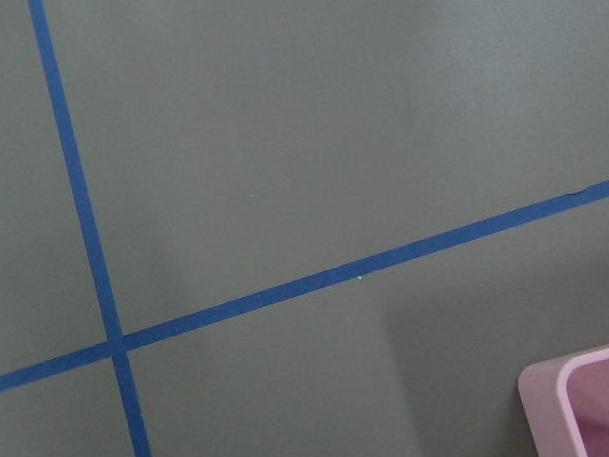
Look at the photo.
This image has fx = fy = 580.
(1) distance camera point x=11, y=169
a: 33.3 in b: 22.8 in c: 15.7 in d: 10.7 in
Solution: c
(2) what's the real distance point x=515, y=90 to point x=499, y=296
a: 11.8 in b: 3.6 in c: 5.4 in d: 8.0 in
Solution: c
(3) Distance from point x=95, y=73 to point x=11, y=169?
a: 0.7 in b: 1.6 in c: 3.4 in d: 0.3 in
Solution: c
